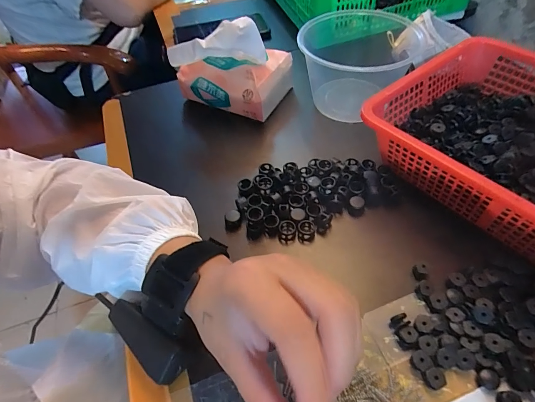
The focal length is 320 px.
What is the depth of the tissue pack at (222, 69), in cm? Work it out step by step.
Edges: (169, 61), (292, 61)
Actual span: about 16.2 cm
Span in the image = 292 - 169 = 123 px
Depth = focal length * actual span / span in the image = 320 * 16.2 / 123 = 42.1 cm
